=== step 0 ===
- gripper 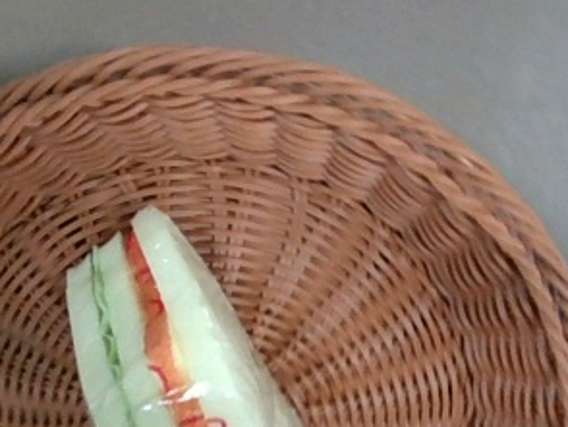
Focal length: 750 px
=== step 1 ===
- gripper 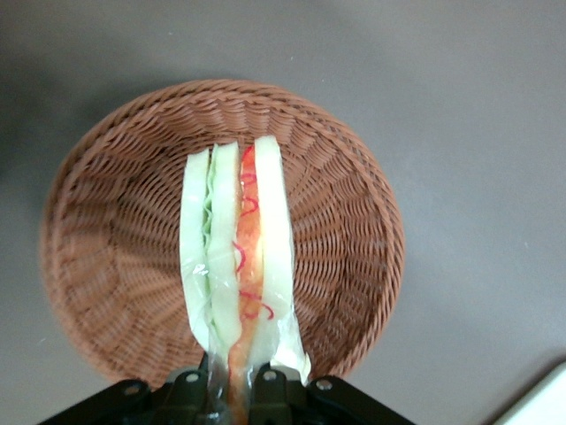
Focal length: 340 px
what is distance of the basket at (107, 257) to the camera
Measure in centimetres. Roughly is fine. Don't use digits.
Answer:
Thirty-one centimetres.
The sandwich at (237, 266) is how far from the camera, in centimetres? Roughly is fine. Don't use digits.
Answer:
Twelve centimetres.
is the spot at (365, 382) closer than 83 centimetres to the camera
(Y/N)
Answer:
Y.
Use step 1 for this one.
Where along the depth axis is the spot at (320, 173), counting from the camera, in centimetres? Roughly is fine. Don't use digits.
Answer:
Thirty-one centimetres.
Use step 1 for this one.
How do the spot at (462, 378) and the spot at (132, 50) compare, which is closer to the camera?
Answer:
The spot at (132, 50).
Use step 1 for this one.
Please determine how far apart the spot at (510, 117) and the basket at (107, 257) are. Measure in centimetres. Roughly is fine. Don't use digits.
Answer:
Forty centimetres.
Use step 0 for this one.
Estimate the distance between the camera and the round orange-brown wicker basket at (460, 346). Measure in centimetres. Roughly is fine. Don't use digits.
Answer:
Thirty centimetres.
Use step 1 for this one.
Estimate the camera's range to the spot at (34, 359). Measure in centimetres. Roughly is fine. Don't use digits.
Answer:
Thirty-four centimetres.
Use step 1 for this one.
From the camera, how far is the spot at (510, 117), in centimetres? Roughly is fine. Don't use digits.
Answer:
Thirty-two centimetres.
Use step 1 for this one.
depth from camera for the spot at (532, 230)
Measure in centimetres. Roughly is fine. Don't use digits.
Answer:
Thirty-five centimetres.
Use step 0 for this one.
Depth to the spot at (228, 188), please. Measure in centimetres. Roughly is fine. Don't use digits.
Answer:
Twenty-nine centimetres.
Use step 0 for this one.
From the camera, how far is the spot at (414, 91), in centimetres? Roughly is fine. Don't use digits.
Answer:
Thirty centimetres.
